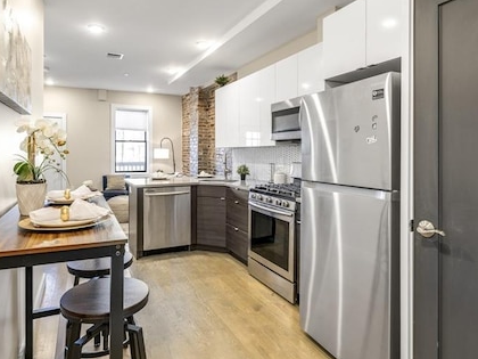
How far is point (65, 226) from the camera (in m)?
1.34
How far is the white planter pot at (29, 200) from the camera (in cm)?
156.0
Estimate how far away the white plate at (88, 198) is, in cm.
188.2
